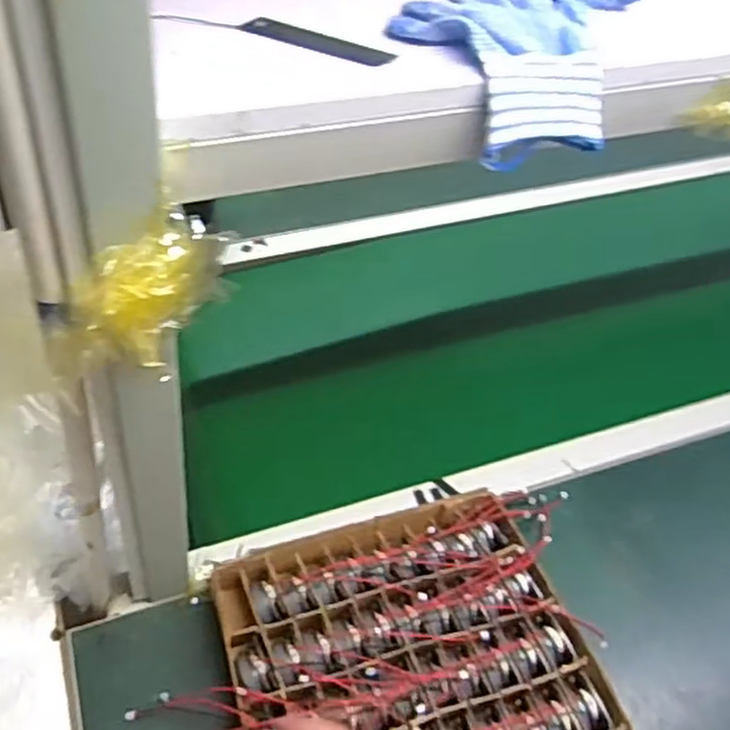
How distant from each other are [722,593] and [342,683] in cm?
41.6

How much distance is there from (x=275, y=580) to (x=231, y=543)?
8.1 centimetres

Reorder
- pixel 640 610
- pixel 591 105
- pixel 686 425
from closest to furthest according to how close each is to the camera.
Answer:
pixel 591 105 → pixel 640 610 → pixel 686 425

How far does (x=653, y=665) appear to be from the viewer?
2.460ft

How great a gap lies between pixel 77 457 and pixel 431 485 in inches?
17.27

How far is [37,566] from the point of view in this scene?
2.192 feet

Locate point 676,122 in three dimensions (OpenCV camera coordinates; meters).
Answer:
(0.217, -0.172, 0.517)

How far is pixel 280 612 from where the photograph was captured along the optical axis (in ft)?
2.201

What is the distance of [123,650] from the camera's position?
0.678 m

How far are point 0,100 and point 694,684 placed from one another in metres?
0.775

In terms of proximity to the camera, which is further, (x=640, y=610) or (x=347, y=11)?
(x=640, y=610)

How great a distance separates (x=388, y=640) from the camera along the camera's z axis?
2.197 ft

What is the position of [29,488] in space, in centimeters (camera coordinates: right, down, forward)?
(-30.9, 11.4, 63.6)

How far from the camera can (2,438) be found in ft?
2.022

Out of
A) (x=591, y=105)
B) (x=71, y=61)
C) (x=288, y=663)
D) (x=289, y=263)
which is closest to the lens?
(x=71, y=61)

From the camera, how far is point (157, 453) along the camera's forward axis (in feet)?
1.669

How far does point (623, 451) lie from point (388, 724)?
1.384 feet

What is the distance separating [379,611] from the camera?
68.4 centimetres

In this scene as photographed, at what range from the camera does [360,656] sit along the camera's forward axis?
2.154ft

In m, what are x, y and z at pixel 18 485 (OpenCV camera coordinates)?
(-0.317, 0.111, 0.630)

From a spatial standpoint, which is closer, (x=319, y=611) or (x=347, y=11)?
(x=347, y=11)

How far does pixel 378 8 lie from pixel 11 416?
46.5 cm

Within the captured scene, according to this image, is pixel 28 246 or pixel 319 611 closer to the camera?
pixel 28 246
